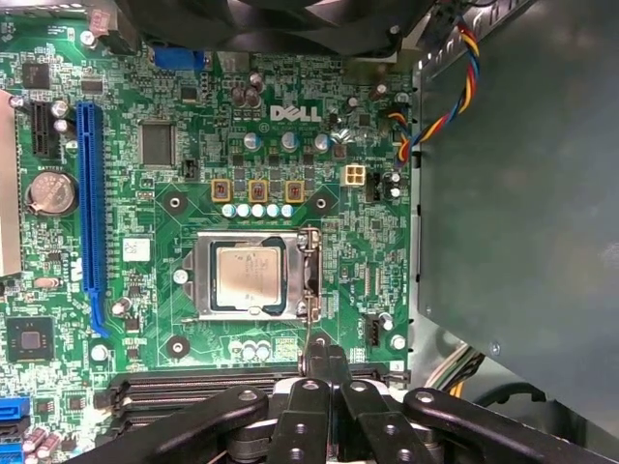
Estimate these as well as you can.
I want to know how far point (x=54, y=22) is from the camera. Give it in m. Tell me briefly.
Point (x=54, y=22) is at a depth of 0.185 m.
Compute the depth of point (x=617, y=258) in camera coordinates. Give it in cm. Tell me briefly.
Point (x=617, y=258) appears at a camera distance of 9.6 cm.
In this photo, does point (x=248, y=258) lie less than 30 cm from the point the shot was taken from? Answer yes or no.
Yes
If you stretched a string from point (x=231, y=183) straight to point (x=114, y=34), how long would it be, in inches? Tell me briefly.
The 3D distance between point (x=231, y=183) and point (x=114, y=34) comes to 3.3 in.
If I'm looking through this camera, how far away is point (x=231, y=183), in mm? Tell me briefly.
The z-distance from the camera to point (x=231, y=183) is 198 mm.
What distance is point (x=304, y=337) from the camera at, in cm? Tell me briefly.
Relative to the camera, point (x=304, y=337) sits at a depth of 20.8 cm.
